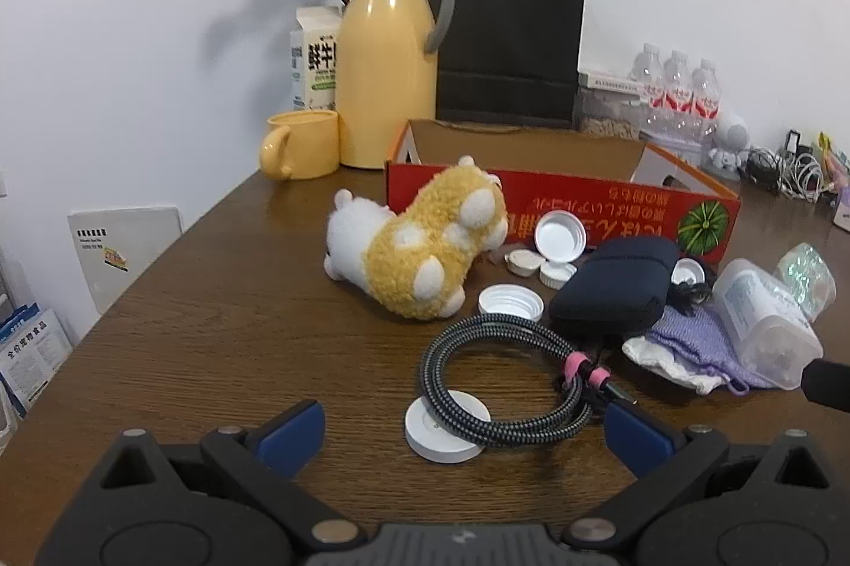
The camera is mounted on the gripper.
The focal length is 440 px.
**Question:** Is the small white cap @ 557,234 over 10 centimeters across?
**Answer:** No

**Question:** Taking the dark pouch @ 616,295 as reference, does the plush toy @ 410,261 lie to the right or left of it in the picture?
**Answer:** Left

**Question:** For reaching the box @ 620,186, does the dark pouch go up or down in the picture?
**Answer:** Up

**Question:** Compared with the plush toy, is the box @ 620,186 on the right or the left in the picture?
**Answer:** Right

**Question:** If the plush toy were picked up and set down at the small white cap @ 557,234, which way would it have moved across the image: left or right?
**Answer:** Right

